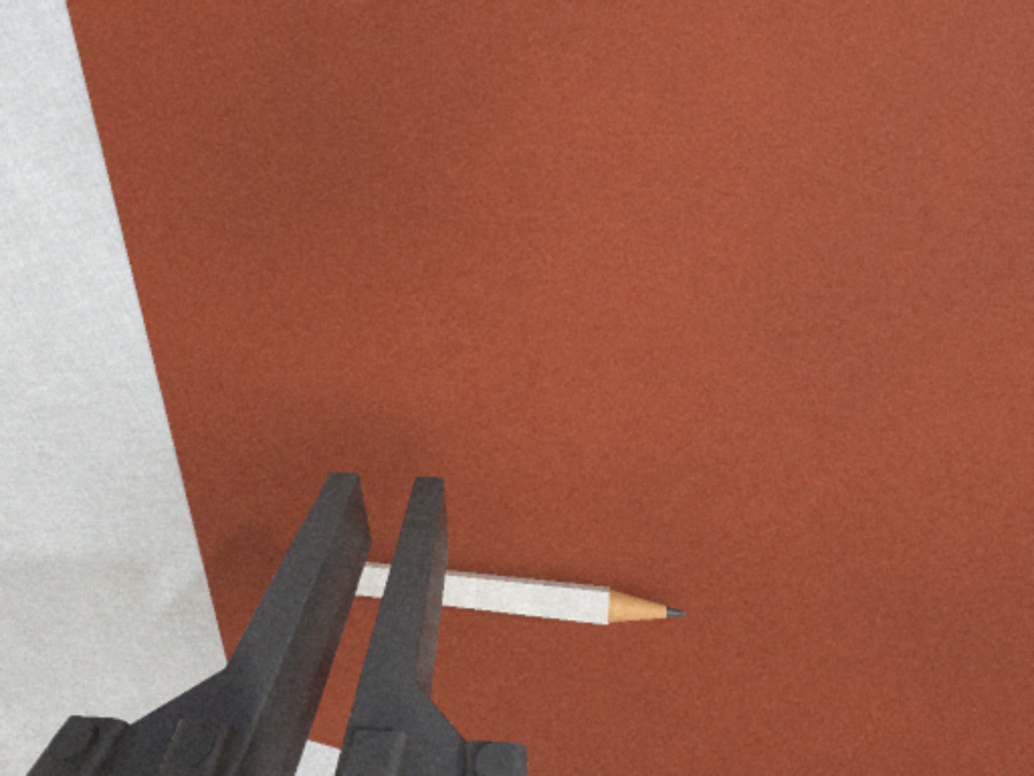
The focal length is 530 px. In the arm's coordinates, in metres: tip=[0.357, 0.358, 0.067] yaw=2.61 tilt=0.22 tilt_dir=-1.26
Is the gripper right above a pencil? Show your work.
Pencil: at (530, 597)
Going straight down, the gripper lands at: (447, 426)
Error right in the image ≈ 0.028 m
Error up in the image ≈ -0.049 m
Image right, in the arm's axes = (cos(yaw), sin(yaw)) = (cos(2.61), sin(2.61)) = (-0.862, 0.507)
Image up, in the arm's axes = (-sin(yaw), cos(yaw)) = (-0.507, -0.862)
Move = error right × image right + error up × image up = 0.028 × (-0.862, 0.507) + (-0.049) × (-0.507, -0.862) = (0.001, 0.056) m
Goal = tip + move = (0.357, 0.358) + (0.001, 0.056) = (0.358, 0.414) m
Distance to move = √(0.001² + 0.056²) = 0.056 m
Lined up (within 0.02 m)? 0.056 ≥ 0.02, so no
